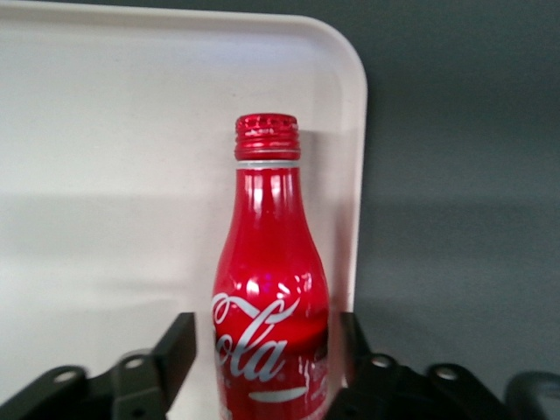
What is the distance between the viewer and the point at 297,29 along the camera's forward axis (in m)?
0.173

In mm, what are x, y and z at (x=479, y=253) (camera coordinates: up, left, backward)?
(-24, -110, -188)

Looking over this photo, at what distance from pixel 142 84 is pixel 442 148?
164 mm

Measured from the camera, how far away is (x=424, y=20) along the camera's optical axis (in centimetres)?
17.8

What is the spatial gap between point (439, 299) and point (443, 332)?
0.020m

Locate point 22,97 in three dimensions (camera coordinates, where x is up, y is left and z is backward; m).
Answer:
(0.059, 0.136, -0.173)

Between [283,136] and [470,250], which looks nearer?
[283,136]

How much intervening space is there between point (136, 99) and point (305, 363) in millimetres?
153

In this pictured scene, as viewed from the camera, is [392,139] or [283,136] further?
[392,139]

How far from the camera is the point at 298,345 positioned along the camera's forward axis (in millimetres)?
137

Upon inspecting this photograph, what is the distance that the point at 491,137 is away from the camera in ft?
0.602

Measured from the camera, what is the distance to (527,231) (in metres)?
0.188

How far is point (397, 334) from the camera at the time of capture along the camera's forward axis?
19.1cm

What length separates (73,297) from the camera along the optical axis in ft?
0.599

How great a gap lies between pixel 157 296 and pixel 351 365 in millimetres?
115

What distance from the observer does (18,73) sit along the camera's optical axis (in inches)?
6.78
